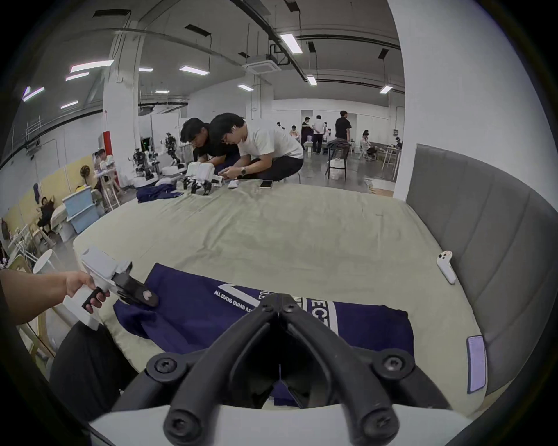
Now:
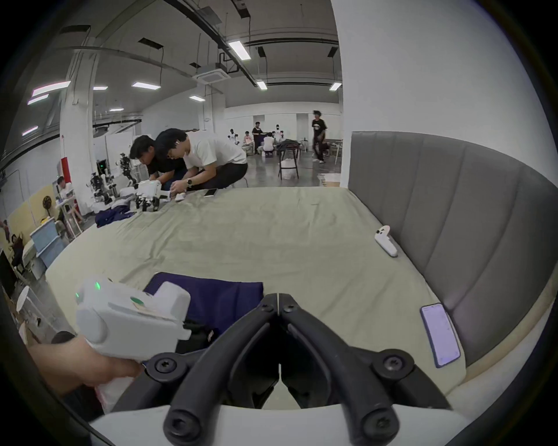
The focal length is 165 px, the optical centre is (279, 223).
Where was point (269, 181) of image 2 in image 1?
[316, 179]
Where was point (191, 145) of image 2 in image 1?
[248, 132]
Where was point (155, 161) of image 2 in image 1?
[208, 144]
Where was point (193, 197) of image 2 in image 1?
[248, 186]
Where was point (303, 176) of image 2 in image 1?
[350, 178]
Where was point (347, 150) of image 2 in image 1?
[408, 161]
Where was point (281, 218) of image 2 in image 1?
[348, 225]
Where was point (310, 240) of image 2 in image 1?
[380, 254]
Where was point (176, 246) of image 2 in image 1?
[235, 240]
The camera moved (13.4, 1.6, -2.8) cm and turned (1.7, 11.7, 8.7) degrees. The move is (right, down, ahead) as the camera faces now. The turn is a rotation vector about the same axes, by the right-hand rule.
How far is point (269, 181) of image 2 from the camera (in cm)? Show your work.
Same point in image 1: (316, 179)
Lens distortion: small
Corrected for the turn = (316, 179) rotated by (-1.7, -11.7, -8.7) degrees = (275, 183)
Shift in x = 275 - 269 = 6 px, too small to triangulate
Depth by eye ≈ 322.0 cm
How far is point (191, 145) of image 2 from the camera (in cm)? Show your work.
Same point in image 1: (248, 132)
Lens distortion: too large to triangulate
Depth by eye ≈ 104.6 cm
